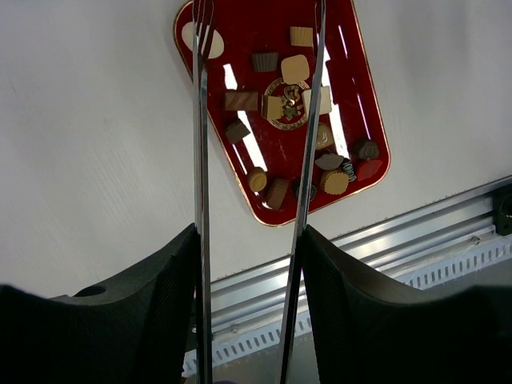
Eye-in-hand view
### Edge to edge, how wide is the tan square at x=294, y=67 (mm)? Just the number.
28

